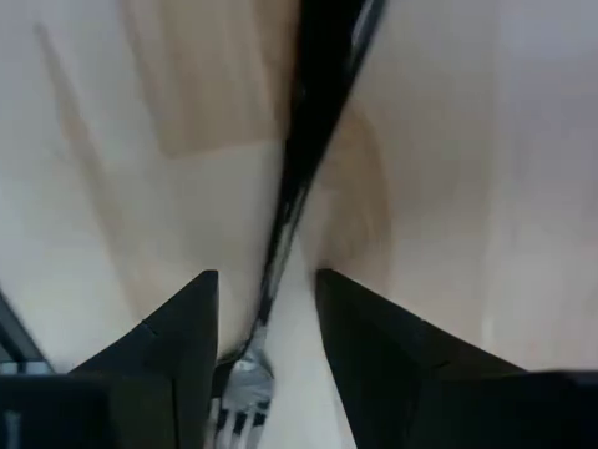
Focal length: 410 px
> How big a vertical shift, in the tool frame, aims the gripper at the black fork at [277, 270]?
6 mm up.
